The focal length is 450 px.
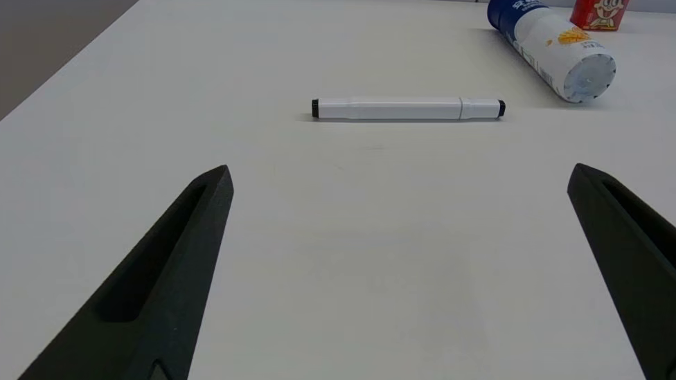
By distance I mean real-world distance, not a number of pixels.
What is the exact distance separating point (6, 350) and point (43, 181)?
0.12 m

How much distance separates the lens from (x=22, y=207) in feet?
0.88

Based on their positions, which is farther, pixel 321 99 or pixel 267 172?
pixel 321 99

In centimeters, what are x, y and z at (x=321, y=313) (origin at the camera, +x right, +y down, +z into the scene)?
(-0.7, 5.8, 21.0)

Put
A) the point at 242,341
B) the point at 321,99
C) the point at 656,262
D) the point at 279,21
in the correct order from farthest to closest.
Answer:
the point at 279,21
the point at 321,99
the point at 242,341
the point at 656,262

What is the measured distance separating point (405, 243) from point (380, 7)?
39.1 centimetres

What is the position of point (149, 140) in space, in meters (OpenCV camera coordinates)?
(-0.130, -0.034, 0.321)

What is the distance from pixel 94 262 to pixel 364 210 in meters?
0.14

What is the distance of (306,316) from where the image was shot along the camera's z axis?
209 millimetres

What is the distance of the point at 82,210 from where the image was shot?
0.874ft

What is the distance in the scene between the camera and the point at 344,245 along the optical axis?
0.24 m

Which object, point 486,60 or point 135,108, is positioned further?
point 486,60

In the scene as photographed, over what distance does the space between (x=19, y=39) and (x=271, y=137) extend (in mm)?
516

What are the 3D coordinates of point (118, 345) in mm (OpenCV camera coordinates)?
(-33, 24, 70)

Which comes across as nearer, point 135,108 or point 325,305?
point 325,305

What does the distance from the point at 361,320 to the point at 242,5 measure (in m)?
0.45

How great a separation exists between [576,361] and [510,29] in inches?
13.88

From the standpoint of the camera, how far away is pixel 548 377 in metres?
0.18

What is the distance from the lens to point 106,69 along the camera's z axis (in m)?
0.40

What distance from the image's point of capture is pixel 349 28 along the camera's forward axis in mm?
489

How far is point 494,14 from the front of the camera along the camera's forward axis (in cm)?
46.8

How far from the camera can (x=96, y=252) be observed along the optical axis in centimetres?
24.1

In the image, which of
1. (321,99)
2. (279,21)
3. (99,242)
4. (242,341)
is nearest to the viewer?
(242,341)
